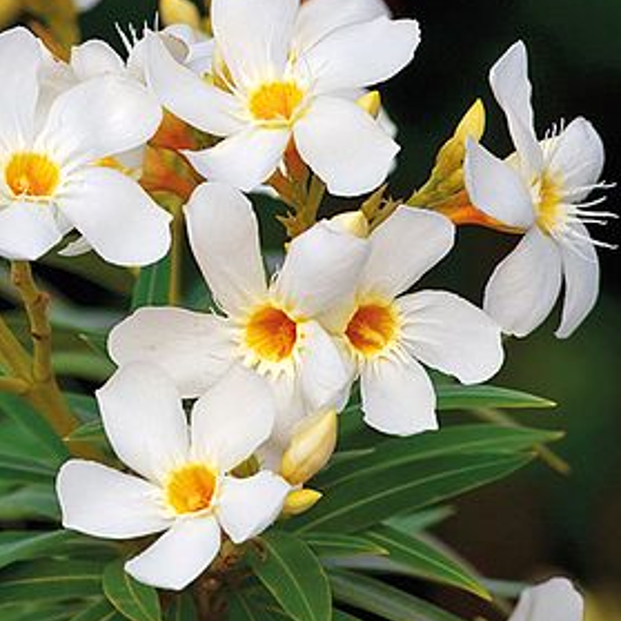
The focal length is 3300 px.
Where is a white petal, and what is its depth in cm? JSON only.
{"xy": [225, 245], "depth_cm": 46.1}
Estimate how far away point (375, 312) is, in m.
0.466
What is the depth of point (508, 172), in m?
0.462
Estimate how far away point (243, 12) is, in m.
0.478
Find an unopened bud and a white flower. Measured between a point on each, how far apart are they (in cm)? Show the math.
Unopened bud: at (310, 448), depth ≈ 46.3 cm
White flower: at (539, 208), depth ≈ 47.6 cm
Offset in the image plane ≈ 4.8 cm
Depth offset = 47.6 - 46.3 = 1.3 cm
Straight-line distance = √(offset in the image plane² + depth offset²) = √(4.8² + 1.3²) = 5.0 cm
